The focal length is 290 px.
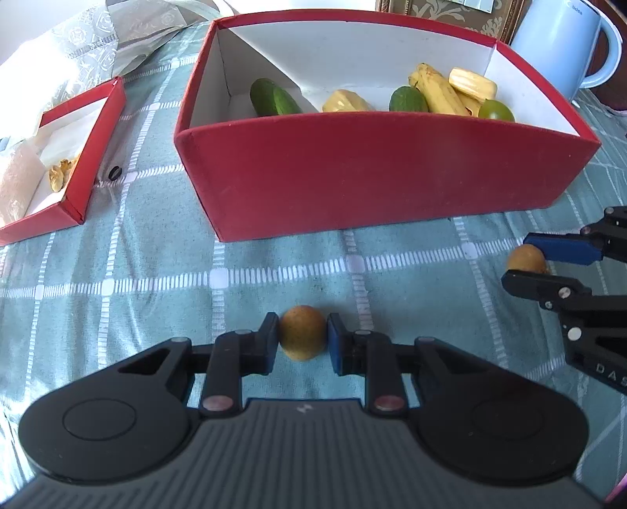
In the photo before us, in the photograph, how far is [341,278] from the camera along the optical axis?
182 mm

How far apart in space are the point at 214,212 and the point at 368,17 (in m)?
0.232

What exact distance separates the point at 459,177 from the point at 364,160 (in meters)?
0.068

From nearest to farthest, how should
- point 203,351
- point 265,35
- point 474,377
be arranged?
1. point 474,377
2. point 203,351
3. point 265,35

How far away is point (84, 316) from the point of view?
167mm

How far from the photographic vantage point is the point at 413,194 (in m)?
0.170

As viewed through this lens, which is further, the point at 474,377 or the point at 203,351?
the point at 203,351

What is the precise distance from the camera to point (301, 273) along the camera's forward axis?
0.184 m

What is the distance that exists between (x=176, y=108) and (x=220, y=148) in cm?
20.7

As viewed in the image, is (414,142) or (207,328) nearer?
(414,142)

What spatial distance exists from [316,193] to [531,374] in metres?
0.197

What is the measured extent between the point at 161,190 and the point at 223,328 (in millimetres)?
127

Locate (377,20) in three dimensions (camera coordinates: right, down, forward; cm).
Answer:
(7.0, -21.8, 21.0)

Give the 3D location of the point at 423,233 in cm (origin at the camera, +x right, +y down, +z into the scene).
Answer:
(8.6, -1.1, 19.9)

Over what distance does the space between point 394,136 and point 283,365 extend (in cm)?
13.6

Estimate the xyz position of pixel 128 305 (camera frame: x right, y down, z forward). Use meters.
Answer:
(-0.120, 0.039, 0.173)

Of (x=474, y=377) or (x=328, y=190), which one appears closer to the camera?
(x=474, y=377)

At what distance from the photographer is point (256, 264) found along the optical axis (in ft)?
0.614

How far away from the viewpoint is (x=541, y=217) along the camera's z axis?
0.681 feet

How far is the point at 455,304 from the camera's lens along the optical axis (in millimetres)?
174

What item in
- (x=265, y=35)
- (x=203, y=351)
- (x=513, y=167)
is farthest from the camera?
(x=265, y=35)

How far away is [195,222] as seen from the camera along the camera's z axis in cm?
20.2

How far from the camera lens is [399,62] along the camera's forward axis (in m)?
0.253
